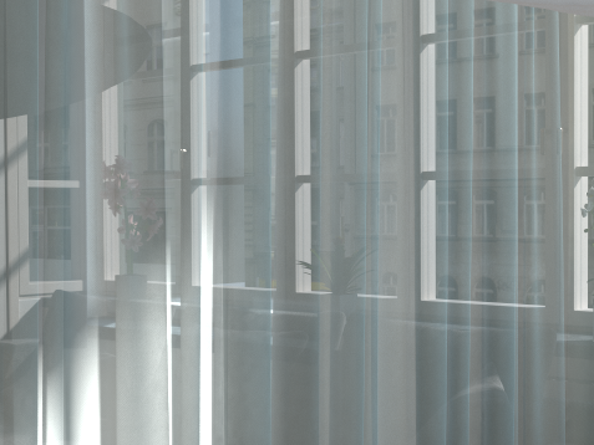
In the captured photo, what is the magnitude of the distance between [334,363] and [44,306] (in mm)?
604

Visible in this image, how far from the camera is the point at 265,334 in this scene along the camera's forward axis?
1869 mm

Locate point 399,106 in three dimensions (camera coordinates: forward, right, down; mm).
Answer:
(2112, 197, -224)

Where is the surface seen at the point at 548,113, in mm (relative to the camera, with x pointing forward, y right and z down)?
(2488, 576, -251)

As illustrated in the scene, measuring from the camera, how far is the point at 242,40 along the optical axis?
6.00 feet

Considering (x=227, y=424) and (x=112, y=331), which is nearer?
(x=112, y=331)

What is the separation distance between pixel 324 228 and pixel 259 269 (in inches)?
6.7

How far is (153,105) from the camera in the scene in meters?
1.70

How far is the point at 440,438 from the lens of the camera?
221cm

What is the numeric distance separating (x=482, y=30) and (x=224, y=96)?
2.43 ft

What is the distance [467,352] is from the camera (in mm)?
2272

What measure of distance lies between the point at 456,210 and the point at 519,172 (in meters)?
0.25

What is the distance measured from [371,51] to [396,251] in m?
0.38

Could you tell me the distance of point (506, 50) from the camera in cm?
237

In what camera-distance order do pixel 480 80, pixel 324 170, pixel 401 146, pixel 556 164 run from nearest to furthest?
1. pixel 324 170
2. pixel 401 146
3. pixel 480 80
4. pixel 556 164

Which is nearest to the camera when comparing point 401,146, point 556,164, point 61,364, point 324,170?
point 61,364

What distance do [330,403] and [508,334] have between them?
1.88ft

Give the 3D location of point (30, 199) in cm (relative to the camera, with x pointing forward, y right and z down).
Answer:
(156, -36, -3)

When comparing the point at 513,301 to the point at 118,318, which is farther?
the point at 513,301

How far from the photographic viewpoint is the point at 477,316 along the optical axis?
7.54 feet

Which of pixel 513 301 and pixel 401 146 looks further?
pixel 513 301

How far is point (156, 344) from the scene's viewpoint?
1709 mm

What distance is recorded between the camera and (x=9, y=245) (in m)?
1.54
